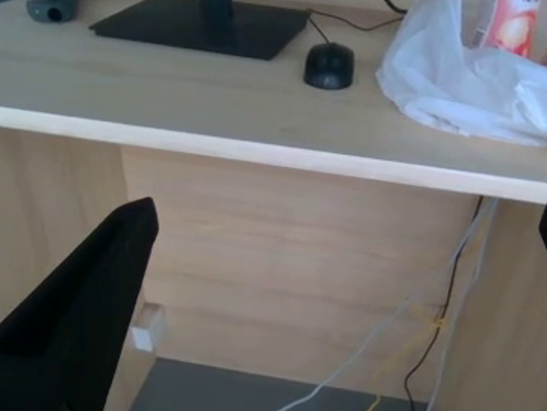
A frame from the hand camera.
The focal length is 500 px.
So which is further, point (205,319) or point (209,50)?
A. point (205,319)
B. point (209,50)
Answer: A
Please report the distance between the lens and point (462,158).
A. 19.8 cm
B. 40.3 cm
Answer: B
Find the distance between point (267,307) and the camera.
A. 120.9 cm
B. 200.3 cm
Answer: A
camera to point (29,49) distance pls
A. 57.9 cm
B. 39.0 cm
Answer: A
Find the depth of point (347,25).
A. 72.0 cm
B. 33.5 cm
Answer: A
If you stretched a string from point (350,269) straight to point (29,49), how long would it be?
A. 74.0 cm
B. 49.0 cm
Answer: A
